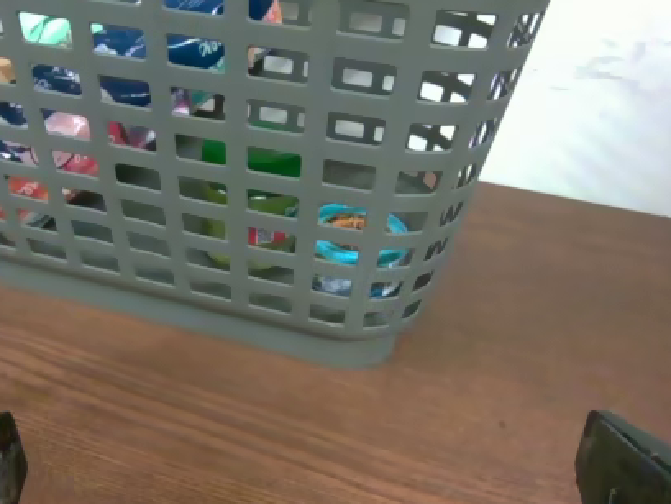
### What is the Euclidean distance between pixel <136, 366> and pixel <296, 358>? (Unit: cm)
approx. 9.9 cm

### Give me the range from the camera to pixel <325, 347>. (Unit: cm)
approx. 33.7 cm

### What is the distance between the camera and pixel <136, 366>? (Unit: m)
approx. 0.322 m

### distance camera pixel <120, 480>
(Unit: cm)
approx. 26.0 cm

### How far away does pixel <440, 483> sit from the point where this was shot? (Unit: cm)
approx. 28.4 cm

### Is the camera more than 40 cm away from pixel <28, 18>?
nope

